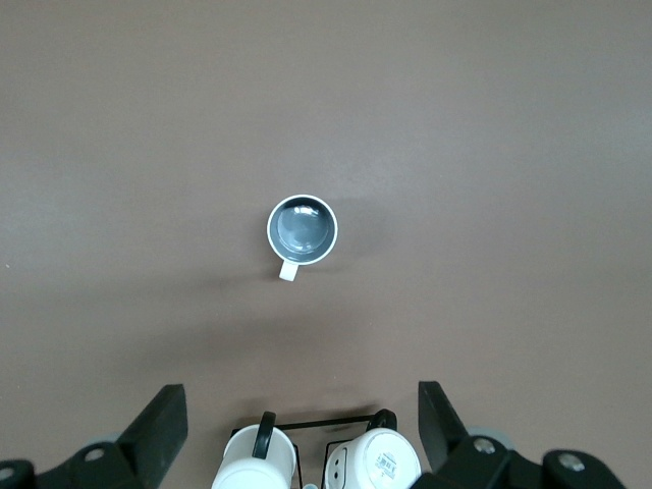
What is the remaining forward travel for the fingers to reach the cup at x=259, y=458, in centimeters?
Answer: 25.1 cm
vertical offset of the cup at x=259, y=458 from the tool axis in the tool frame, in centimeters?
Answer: 20.8 cm down
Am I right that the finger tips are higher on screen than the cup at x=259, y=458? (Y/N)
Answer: Y
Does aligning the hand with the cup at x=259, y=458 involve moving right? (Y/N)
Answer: N
